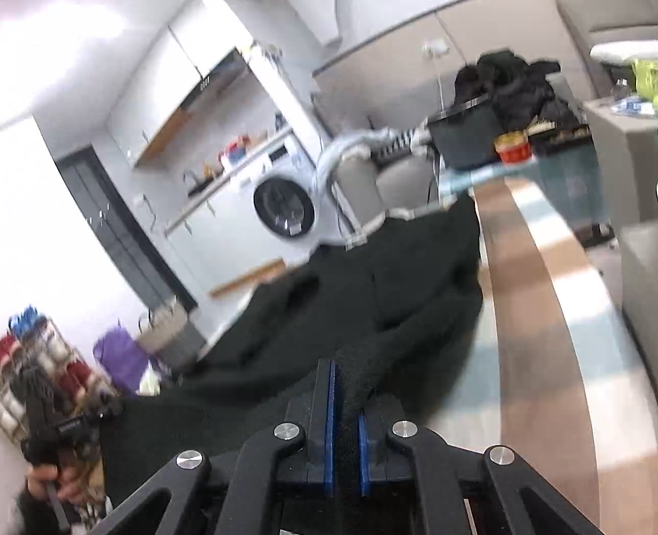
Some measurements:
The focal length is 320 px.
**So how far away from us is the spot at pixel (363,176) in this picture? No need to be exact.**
1.8 metres

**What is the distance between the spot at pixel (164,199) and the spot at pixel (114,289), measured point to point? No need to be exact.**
1.7 metres

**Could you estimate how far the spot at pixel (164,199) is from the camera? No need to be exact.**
3.3 metres

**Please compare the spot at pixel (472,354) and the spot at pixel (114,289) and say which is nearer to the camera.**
the spot at pixel (472,354)

